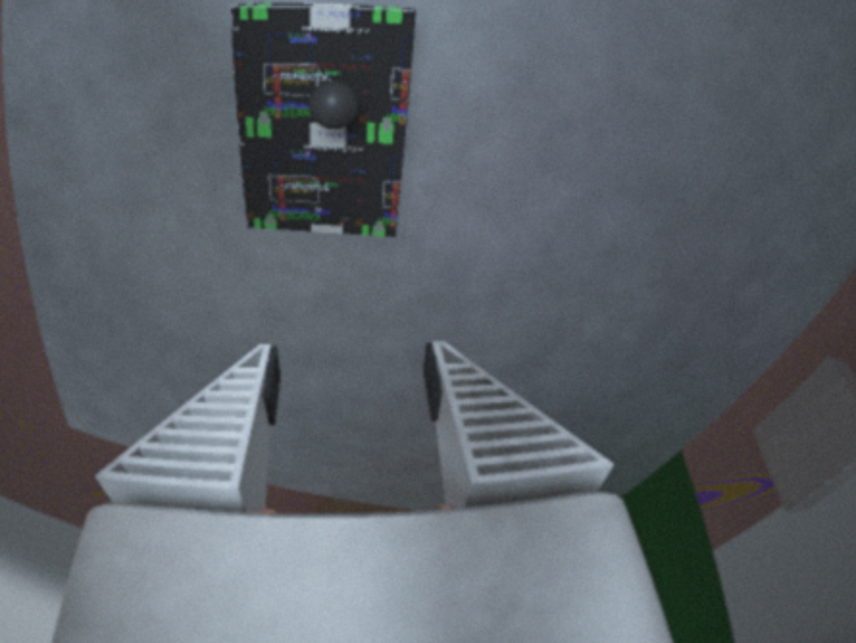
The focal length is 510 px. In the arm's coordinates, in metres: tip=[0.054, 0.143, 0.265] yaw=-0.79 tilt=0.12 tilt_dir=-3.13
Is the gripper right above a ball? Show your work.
Ball: pixel (333, 104)
Going straight down, the gripper lands at: (380, 52)
Error right in the image ≈ -0.036 m
Error up in the image ≈ -0.033 m
Image right, in the arm's axes = (cos(yaw), sin(yaw)) = (cos(-0.79), sin(-0.79)) = (0.704, -0.710)
Image up, in the arm's axes = (-sin(yaw), cos(yaw)) = (0.710, 0.704)
Move = error right × image right + error up × image up = -0.036 × (0.704, -0.710) + (-0.033) × (0.710, 0.704) = (-0.049, 0.002) m
Target = tip + move = (0.054, 0.143) + (-0.049, 0.002) = (0.005, 0.145) m
Length of the move = √((-0.049)² + 0.002²) = 0.049 m
Lined up (within 0.02 m)? 0.049 ≥ 0.02, so no
